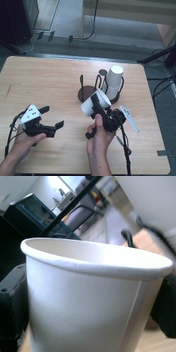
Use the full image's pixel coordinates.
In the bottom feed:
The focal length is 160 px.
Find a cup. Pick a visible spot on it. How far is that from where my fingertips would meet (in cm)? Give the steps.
Where the fingertips would meet: pixel (86, 276), depth ≈ 11.2 cm
Cup: pixel (91, 297), depth ≈ 5.6 cm
Forward = object depth − fingertip depth = 5.6 − 11.2 = -5.6 cm
Right of the fingertips ≈ -0.3 cm
Down from the fingertips ≈ 0.3 cm
Straight-line distance = √(forward² + right² + down²) = √((-5.6)² + (-0.3)² + 0.3²) = 5.6 cm
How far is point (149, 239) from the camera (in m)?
0.40
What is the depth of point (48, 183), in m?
4.33
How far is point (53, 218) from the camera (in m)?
1.88
